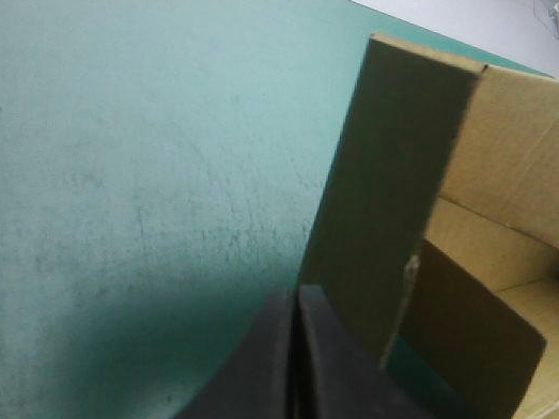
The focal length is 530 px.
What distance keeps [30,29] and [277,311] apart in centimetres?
40.0

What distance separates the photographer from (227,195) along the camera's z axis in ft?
1.481

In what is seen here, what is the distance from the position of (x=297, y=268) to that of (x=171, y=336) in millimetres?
131

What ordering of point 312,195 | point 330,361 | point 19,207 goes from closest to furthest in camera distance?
point 330,361
point 19,207
point 312,195

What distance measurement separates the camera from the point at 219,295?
407 millimetres

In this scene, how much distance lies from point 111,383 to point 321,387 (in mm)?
295

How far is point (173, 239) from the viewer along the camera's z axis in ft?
1.329

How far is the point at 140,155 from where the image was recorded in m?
0.421

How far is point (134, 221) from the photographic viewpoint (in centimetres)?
39.4

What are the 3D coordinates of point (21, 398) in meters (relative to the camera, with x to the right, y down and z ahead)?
(-0.145, 0.106, 0.309)

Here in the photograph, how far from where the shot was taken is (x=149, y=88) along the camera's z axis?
45.5 centimetres

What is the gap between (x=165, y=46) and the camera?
19.13 inches

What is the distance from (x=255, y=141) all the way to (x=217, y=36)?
0.123m

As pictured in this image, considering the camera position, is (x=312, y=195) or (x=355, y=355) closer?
(x=355, y=355)

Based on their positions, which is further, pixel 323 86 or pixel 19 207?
pixel 323 86

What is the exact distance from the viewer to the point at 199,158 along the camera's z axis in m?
0.452

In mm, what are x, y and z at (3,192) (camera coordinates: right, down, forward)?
(-179, -11, 351)

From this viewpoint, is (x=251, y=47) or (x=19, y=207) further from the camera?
(x=251, y=47)

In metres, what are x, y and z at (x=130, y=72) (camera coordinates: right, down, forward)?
(-0.127, -0.118, 0.451)

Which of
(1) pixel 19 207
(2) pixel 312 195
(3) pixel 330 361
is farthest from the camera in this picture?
(2) pixel 312 195

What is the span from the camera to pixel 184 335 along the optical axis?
1.241ft

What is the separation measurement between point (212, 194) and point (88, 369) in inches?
6.58

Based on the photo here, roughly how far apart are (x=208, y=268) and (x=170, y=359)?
75 millimetres
